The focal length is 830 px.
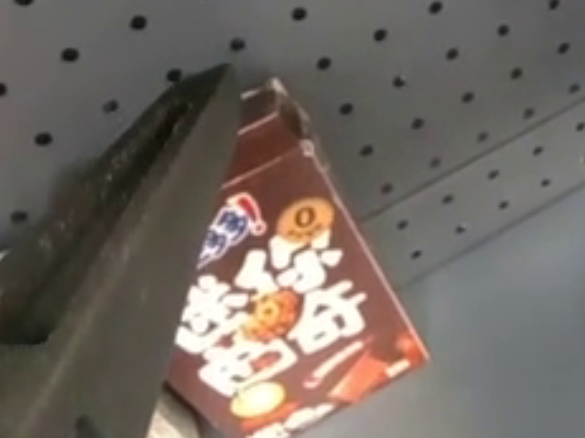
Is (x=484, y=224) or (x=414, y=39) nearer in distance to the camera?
(x=414, y=39)

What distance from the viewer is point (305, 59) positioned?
1.035 feet

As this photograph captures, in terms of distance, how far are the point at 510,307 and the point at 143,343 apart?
307 millimetres

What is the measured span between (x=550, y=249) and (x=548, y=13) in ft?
0.40

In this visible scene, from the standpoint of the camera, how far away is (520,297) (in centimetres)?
38.3

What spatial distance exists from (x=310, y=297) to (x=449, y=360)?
8.7cm

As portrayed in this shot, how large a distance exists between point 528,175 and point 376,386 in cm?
12.2

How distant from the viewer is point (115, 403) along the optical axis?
9.4 centimetres

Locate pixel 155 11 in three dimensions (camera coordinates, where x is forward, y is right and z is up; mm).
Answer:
(288, -44, 69)

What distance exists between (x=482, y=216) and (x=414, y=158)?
2.34 inches

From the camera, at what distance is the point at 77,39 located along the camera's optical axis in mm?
286

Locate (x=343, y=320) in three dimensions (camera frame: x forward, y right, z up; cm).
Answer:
(34.3, 2.2, -4.0)

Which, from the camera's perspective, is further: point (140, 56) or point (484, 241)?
point (484, 241)

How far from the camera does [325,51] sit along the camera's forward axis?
0.32 meters

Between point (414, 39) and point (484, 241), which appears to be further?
point (484, 241)

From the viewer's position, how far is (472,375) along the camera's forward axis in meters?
0.37

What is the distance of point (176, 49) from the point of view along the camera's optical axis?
0.30m

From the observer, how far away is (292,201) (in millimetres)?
294

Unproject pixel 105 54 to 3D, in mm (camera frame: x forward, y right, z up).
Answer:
(293, -60, 55)

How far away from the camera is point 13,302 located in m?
0.09
